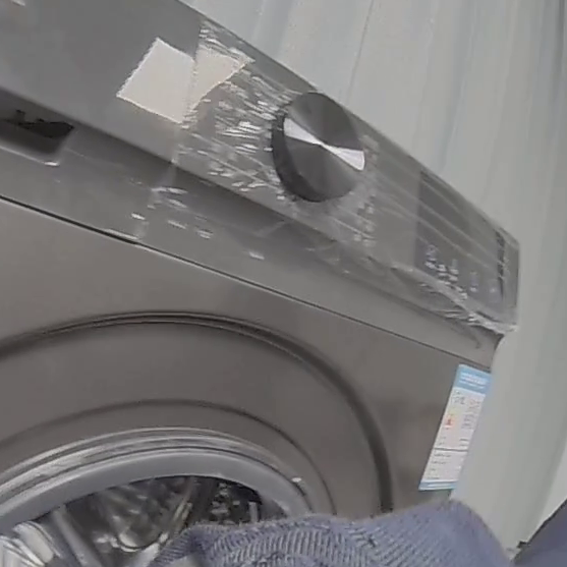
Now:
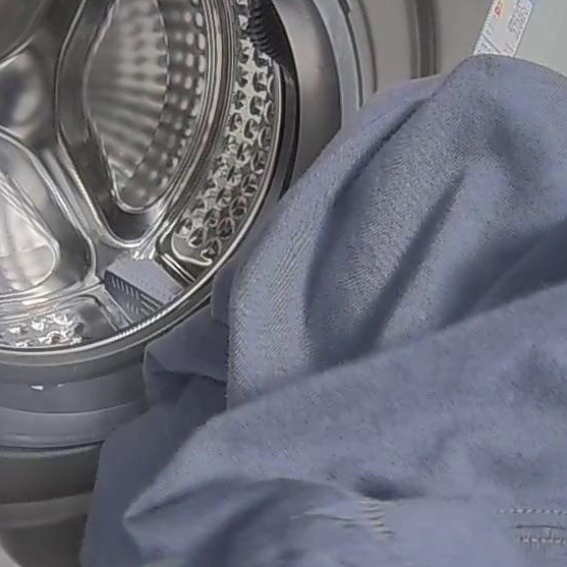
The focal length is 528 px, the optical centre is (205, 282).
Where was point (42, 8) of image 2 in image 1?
hidden
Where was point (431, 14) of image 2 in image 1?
[384, 465]
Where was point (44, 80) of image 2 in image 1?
hidden
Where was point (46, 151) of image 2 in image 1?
[51, 519]
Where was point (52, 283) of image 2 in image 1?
out of view
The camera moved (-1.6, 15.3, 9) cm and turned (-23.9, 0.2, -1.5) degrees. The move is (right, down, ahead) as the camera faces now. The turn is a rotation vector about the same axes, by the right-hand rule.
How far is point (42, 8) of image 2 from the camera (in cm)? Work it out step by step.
In image 1: hidden, so can't triangulate
Depth ≈ 44.7 cm
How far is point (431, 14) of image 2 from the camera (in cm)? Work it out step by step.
In image 1: (384, 465)
Lens distortion: too large to triangulate
Depth ≈ 31.4 cm
